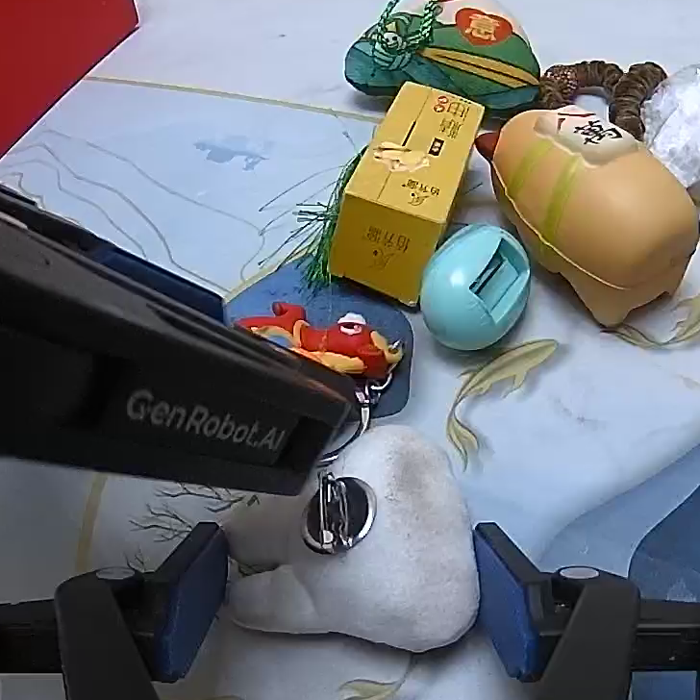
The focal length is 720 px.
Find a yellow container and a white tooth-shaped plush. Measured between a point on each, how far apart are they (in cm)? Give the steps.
Yellow container: at (399, 196), depth ≈ 20.3 cm
White tooth-shaped plush: at (404, 587), depth ≈ 12.6 cm
Offset across the image ≈ 8.9 cm
Depth offset = 20.3 - 12.6 = 7.7 cm
Distance = √(offset across the image² + depth offset²) = √(8.9² + 7.7²) = 11.8 cm
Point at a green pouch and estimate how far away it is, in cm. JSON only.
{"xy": [447, 36], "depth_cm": 26.2}
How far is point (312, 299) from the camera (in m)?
0.23
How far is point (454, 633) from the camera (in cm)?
12.8
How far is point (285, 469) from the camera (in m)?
0.11
